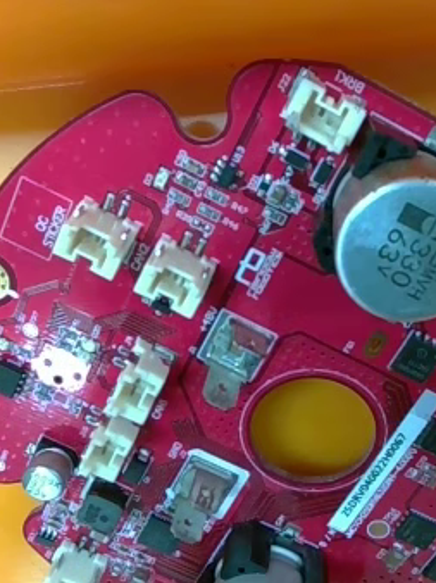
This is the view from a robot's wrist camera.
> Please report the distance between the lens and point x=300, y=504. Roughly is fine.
Its depth is about 11 centimetres.
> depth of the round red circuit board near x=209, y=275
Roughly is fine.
Estimated at 9 centimetres.
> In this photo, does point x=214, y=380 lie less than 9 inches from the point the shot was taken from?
yes
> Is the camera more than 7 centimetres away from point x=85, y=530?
yes
